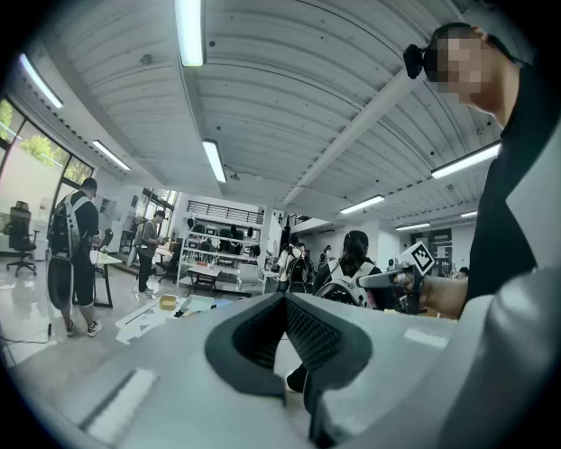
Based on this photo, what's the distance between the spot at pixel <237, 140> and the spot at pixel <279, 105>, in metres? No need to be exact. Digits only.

0.93

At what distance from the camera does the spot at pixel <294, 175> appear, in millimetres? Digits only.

2776

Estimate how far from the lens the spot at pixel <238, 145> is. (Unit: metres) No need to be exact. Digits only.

2.07

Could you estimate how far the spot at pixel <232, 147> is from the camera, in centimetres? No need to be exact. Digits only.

212

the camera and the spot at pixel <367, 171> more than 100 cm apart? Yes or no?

yes

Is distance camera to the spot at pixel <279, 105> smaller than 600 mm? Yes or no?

no

